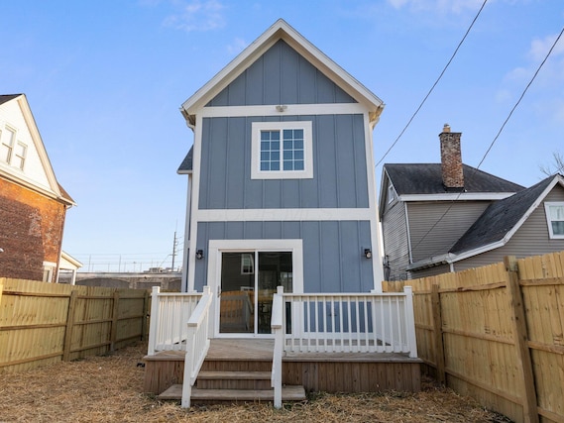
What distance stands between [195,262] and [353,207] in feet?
11.8

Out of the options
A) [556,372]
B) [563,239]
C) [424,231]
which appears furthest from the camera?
[424,231]

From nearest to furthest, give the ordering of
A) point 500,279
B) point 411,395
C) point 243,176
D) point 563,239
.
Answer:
point 500,279 < point 411,395 < point 243,176 < point 563,239

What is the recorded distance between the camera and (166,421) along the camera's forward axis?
13.8 feet

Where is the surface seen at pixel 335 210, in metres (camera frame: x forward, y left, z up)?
(8.01, -1.15, 0.02)

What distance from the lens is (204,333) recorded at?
5.75 meters

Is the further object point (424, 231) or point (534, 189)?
point (424, 231)

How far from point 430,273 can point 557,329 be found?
12042 millimetres

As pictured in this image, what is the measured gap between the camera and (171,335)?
6012mm

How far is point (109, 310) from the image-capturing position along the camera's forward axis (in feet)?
32.0

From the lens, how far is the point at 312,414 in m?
4.46

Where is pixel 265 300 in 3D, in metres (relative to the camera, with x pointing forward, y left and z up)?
(7.66, 0.36, -1.86)

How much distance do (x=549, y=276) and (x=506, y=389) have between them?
61.2 inches

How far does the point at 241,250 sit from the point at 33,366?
181 inches

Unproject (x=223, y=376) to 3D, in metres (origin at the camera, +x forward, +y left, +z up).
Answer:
(5.23, 0.84, -2.36)

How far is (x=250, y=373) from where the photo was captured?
5359mm

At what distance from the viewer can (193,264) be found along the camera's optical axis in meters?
7.77

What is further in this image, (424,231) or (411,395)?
(424,231)

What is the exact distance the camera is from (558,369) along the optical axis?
3.55 m

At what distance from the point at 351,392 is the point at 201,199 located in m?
4.84

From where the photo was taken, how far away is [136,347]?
35.1 ft

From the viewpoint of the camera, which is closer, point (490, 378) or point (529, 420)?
point (529, 420)

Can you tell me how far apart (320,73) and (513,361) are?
7011mm
